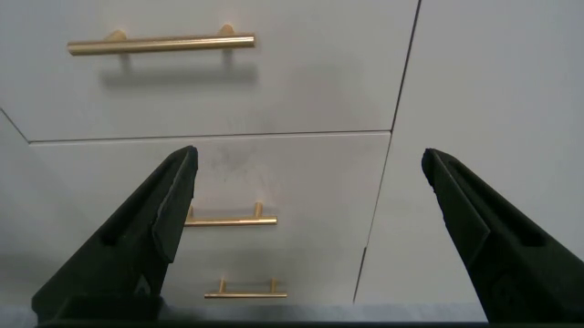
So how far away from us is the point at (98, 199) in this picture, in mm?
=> 399 millimeters
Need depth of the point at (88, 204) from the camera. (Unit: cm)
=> 40.5 centimeters
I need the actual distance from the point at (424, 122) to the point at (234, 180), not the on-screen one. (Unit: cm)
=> 23.4 centimeters
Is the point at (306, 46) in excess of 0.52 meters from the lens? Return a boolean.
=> false
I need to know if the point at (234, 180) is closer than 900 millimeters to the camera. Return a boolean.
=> true
